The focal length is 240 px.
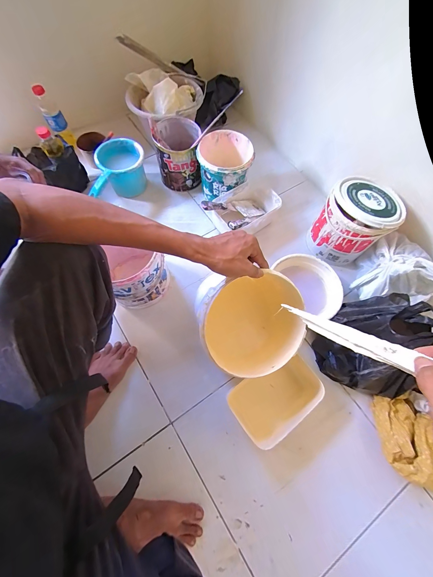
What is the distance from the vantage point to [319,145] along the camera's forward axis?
851 millimetres

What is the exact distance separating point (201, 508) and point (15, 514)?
414mm

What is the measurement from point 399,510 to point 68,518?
0.685 metres

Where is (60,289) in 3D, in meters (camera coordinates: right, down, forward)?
(-0.208, 0.002, 0.317)

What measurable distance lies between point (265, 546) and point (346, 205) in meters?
0.771

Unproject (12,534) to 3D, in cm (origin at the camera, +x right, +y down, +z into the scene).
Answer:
(-17.6, 21.2, 20.5)

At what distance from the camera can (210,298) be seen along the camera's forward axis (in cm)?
42.5

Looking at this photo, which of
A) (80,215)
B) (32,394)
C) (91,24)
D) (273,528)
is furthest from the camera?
(91,24)

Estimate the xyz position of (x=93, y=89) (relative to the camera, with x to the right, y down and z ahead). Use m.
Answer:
(-0.434, -0.701, 0.836)

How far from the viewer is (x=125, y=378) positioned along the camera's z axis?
1.982ft

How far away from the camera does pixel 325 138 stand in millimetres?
836

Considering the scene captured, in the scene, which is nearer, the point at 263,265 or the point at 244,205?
the point at 263,265

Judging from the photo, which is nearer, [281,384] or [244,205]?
[281,384]

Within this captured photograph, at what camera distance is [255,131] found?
3.159ft

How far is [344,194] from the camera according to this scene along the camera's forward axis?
1.936ft

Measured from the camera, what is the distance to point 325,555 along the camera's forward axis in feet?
1.590

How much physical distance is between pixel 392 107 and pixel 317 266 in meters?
0.548

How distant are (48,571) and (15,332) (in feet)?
0.822

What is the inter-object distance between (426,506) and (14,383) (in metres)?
0.834

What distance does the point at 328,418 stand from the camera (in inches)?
22.48

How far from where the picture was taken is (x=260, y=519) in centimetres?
50.6

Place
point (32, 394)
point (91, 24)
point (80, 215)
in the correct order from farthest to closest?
point (91, 24)
point (32, 394)
point (80, 215)

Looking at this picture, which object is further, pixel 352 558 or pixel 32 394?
pixel 352 558
